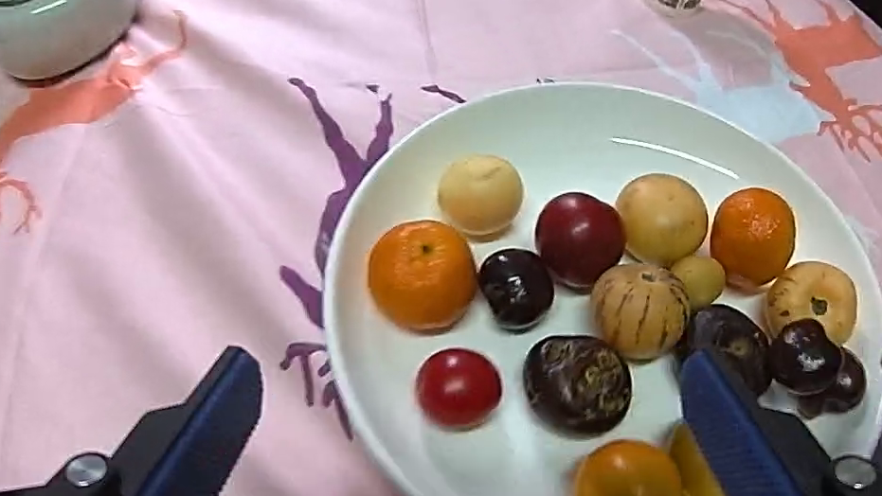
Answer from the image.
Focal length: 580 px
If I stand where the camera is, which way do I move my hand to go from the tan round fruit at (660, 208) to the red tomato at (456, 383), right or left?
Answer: Left
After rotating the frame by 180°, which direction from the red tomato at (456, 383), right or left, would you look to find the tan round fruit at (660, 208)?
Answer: Left
